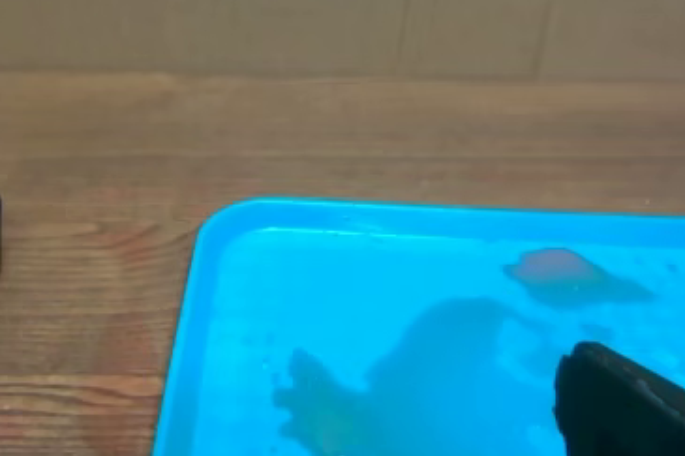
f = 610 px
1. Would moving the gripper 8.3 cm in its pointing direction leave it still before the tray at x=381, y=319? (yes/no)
yes
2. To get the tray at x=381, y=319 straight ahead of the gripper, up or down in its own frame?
down
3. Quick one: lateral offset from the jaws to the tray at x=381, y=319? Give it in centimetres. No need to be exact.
right by 6 cm
